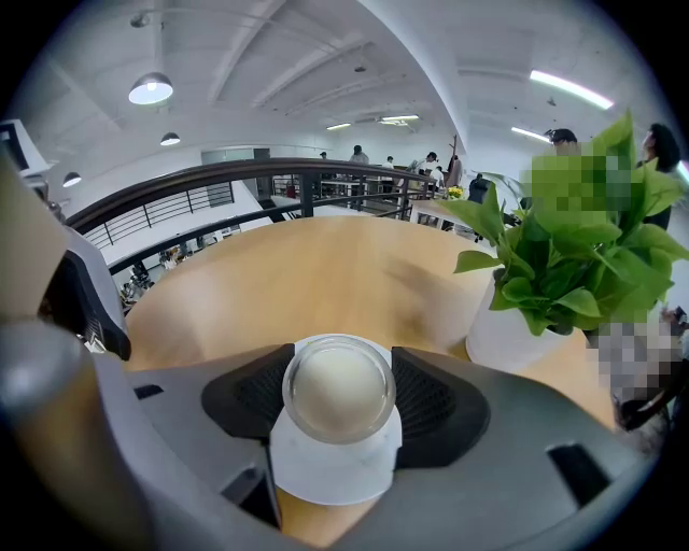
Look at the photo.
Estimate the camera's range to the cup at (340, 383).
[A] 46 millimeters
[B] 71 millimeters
B

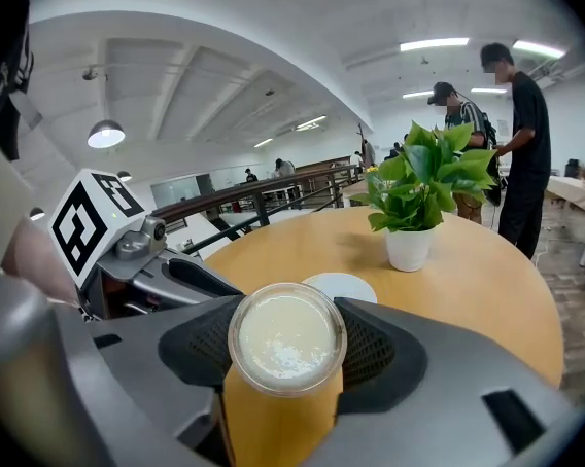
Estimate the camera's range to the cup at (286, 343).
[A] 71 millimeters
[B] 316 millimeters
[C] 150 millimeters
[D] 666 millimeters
A

